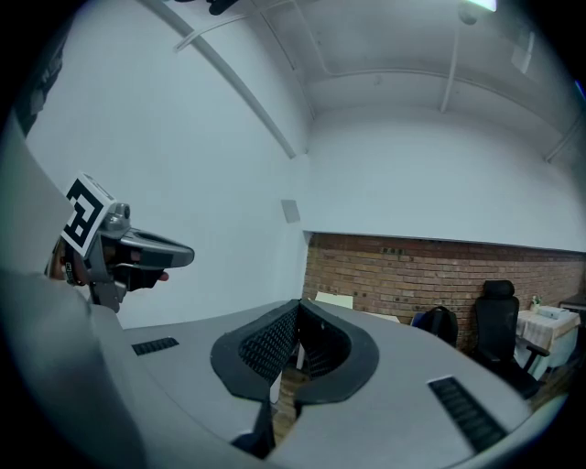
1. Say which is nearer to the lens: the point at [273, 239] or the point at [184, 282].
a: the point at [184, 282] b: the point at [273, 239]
a
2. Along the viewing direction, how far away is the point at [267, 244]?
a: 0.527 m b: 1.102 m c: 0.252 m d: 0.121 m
b
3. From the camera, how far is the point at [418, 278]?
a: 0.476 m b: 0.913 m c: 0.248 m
b
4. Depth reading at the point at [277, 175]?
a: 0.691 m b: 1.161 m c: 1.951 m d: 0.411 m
b
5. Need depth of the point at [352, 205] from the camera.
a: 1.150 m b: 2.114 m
a
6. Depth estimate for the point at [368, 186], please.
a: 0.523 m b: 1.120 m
b
